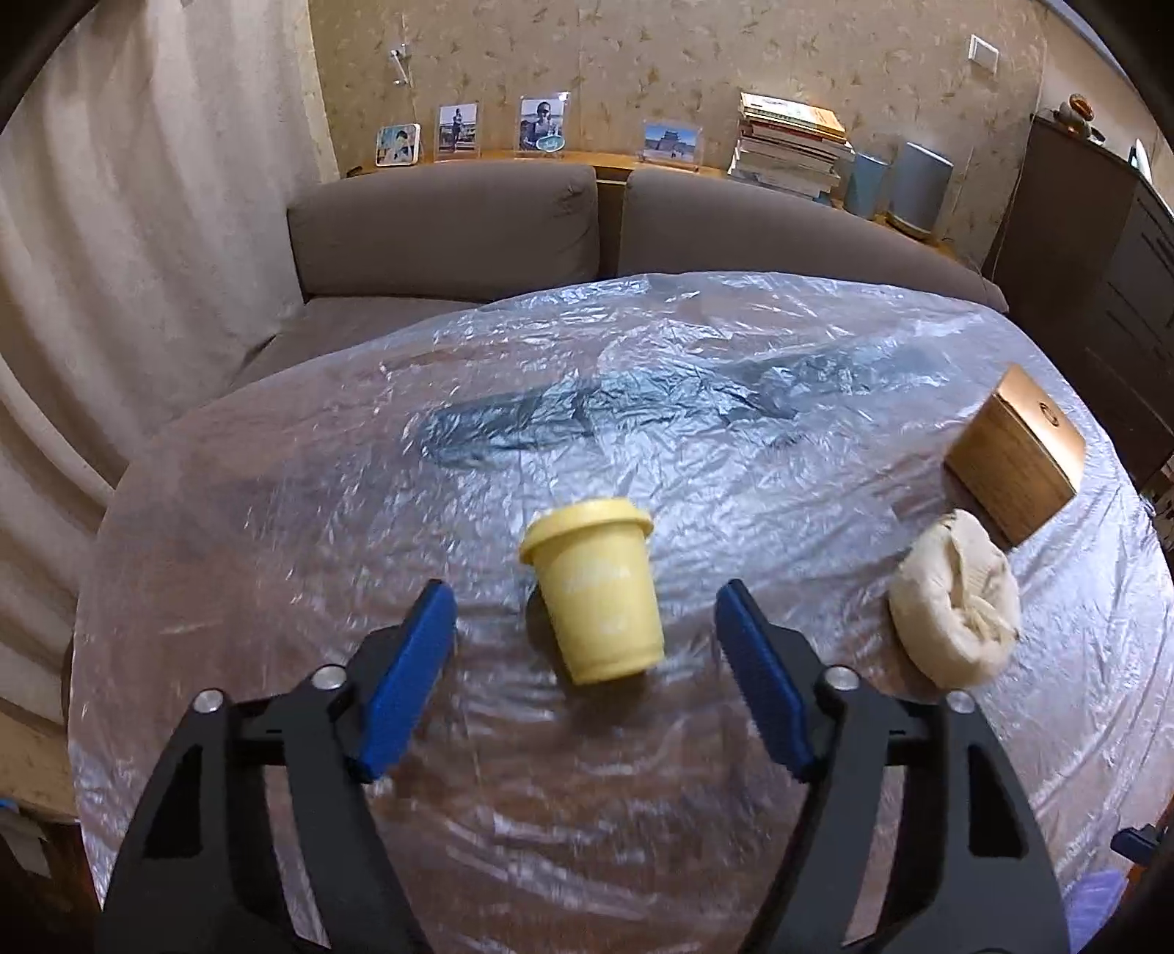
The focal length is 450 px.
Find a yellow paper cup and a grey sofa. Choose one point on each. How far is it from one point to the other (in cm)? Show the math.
Yellow paper cup: at (595, 588), depth ~ 10.2 cm
Grey sofa: at (456, 221), depth ~ 90.8 cm
Difference in the image plane ~ 69.8 cm
Depth difference = 90.8 - 10.2 = 80.6 cm
Total distance = sqrt(difference in the image plane**2 + depth difference**2) = sqrt(69.8**2 + 80.6**2) = 106.6 cm
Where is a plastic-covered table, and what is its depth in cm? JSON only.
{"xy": [661, 382], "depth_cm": 17.9}
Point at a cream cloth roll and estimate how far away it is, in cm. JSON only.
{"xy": [954, 610], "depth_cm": 9.7}
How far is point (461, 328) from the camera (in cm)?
20.4
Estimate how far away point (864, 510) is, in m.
0.143
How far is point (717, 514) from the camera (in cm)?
14.3
